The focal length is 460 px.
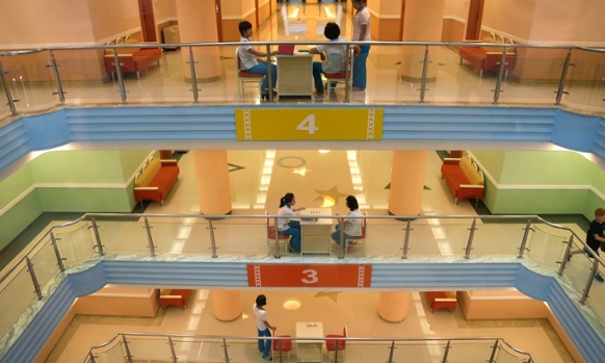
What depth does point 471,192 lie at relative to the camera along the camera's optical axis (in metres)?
11.6

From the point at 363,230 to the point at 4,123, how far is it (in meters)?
5.83

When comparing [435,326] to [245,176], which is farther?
[245,176]

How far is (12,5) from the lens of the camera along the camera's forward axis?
31.5ft

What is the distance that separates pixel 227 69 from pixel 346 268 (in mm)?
3912

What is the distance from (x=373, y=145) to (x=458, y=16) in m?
9.69

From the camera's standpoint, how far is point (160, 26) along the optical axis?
14707 mm

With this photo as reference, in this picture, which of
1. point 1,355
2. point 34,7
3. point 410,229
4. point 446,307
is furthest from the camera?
point 446,307

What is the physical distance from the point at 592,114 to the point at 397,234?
3493mm

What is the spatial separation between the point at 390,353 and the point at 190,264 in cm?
448

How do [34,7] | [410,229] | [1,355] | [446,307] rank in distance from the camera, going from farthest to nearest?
[446,307] → [34,7] → [410,229] → [1,355]

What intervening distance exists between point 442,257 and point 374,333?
3712 millimetres

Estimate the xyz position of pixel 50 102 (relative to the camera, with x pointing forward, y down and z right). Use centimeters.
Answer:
(740, -127, -405)

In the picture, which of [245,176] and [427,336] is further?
[245,176]

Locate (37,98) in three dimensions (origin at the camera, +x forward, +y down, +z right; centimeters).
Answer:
(737, -133, -423)

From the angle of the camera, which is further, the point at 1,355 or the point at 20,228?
the point at 20,228

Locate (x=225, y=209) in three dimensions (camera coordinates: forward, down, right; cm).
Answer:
(1072, 65, -180)

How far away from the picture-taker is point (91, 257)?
829 centimetres

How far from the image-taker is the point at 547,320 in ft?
37.3

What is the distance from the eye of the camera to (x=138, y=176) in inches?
469

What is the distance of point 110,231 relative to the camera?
8307 mm

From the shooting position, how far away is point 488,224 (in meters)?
8.14

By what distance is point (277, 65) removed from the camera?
23.3 ft
